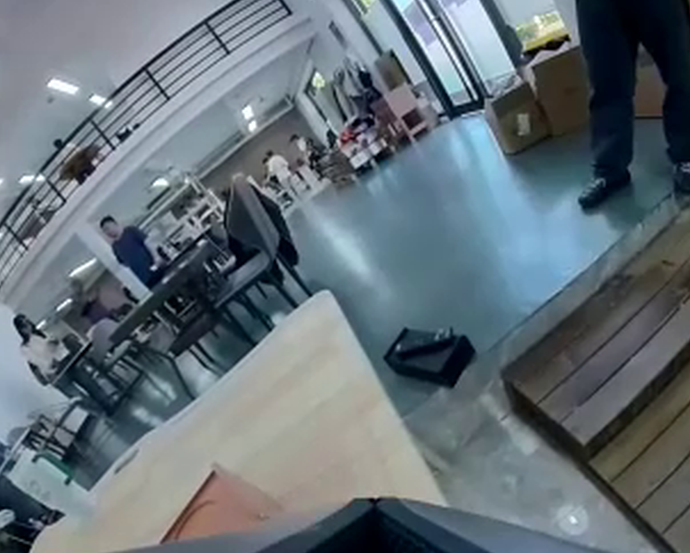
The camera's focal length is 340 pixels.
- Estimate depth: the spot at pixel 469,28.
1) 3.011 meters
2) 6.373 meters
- 1
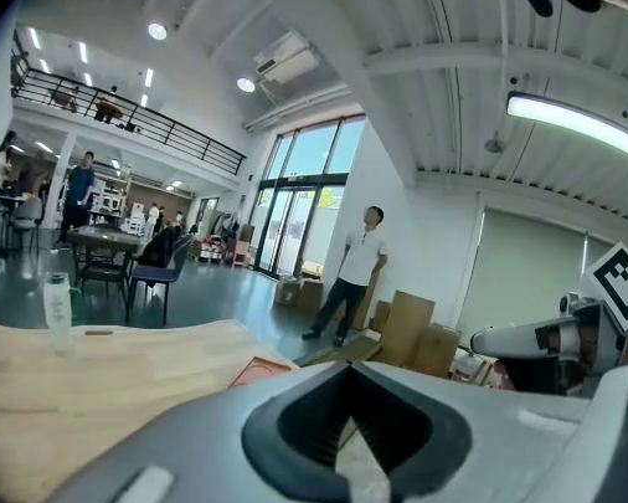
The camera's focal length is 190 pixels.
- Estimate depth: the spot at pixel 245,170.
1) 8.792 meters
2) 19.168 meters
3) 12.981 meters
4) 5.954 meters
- 4
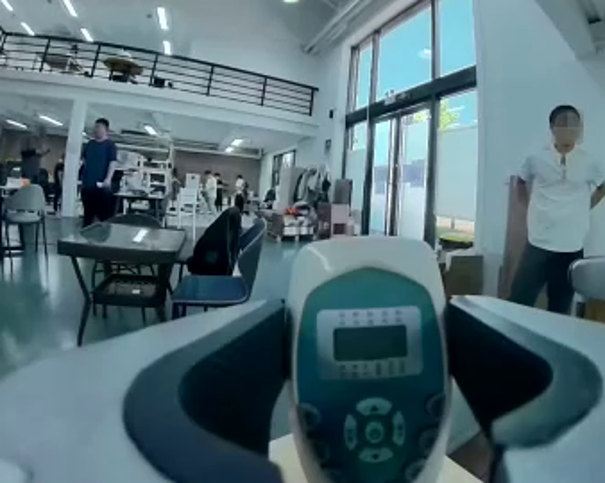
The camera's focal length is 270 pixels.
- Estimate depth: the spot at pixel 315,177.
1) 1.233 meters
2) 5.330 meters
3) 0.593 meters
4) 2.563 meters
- 2
